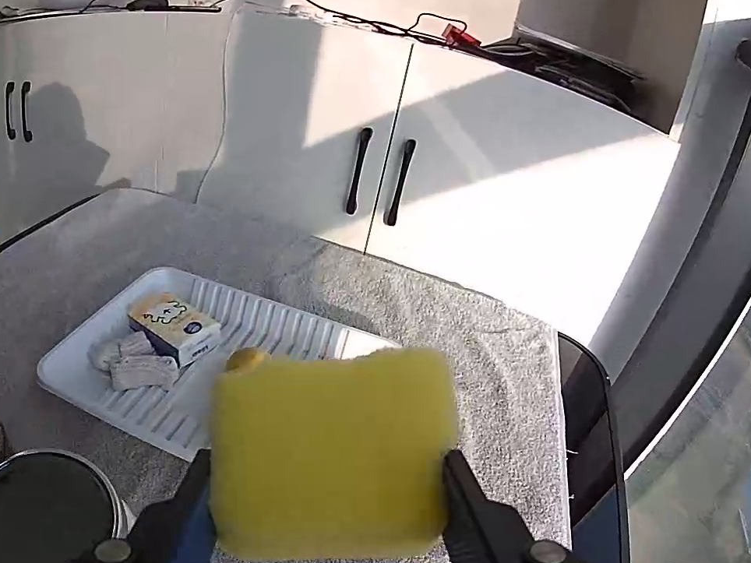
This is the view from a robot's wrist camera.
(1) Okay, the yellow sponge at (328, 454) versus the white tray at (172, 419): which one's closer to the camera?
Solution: Of the yellow sponge at (328, 454) and the white tray at (172, 419), nearest the camera position is the yellow sponge.
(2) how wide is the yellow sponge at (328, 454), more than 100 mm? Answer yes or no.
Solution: no
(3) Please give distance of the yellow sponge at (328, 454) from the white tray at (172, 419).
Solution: Taking depth into account, the yellow sponge at (328, 454) and the white tray at (172, 419) are 27.9 cm apart.
